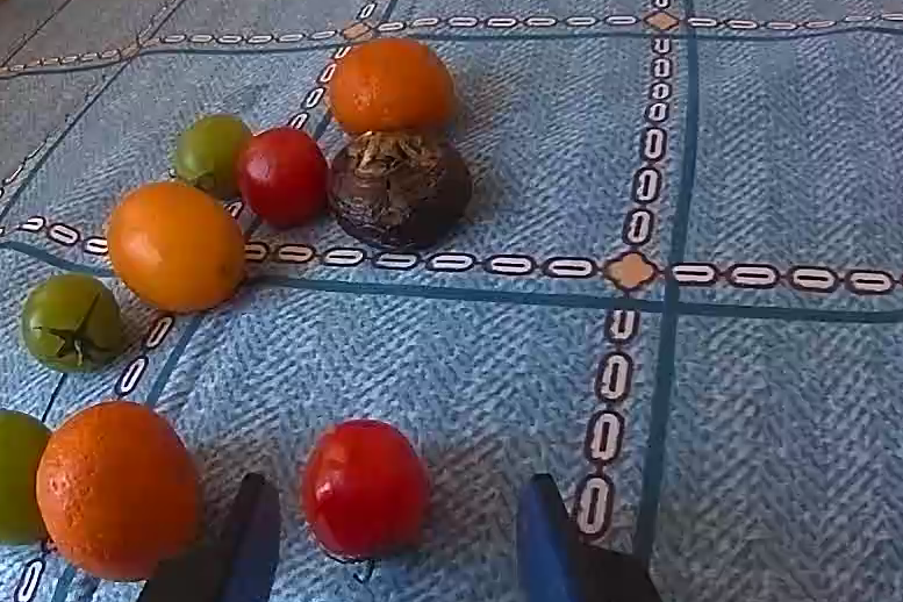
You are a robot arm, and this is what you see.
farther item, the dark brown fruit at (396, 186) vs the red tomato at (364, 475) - The dark brown fruit
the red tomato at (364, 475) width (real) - 2.4 cm
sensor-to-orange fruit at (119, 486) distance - 13.3 cm
